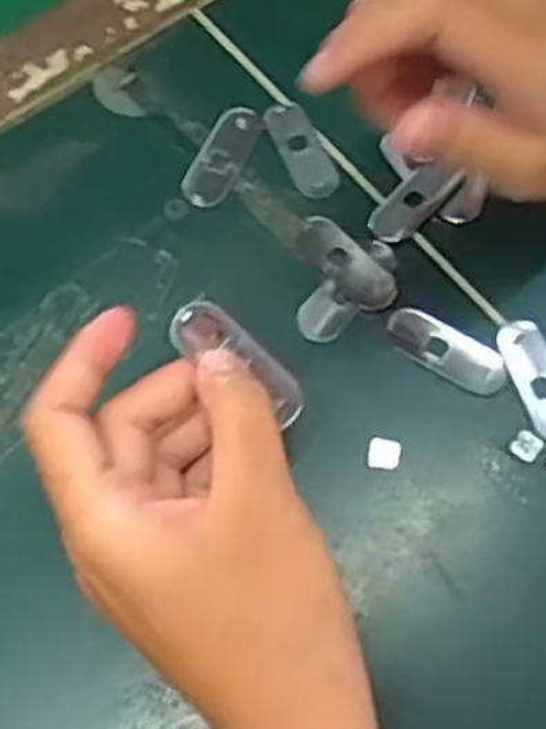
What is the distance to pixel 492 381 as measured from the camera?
369 mm

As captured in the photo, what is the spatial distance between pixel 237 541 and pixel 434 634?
112mm

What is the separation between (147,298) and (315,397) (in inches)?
3.06

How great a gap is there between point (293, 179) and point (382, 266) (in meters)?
0.056

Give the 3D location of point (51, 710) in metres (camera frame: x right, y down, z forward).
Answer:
(-0.071, 0.112, 0.336)

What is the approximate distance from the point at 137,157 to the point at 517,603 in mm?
233

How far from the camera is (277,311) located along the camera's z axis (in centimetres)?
38.1

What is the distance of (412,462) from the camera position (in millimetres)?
362

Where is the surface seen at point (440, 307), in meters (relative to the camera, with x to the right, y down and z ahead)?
(0.066, -0.023, 0.381)

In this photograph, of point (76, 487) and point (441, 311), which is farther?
point (441, 311)

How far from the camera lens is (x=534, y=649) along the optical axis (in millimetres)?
338

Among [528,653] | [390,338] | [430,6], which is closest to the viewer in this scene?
[430,6]

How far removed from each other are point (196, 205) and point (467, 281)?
0.380 ft

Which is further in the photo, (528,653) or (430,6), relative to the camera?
(528,653)

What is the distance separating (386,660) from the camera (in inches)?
13.46

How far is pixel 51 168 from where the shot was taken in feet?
1.347

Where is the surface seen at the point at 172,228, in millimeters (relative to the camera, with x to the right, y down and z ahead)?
(-41, -56, 396)

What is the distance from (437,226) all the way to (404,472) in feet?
0.334

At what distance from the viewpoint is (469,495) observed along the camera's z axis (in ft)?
1.169

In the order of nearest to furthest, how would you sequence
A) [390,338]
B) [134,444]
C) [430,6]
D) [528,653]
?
[430,6]
[134,444]
[528,653]
[390,338]

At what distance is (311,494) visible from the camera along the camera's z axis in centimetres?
36.0

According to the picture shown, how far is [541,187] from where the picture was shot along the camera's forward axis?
307 millimetres
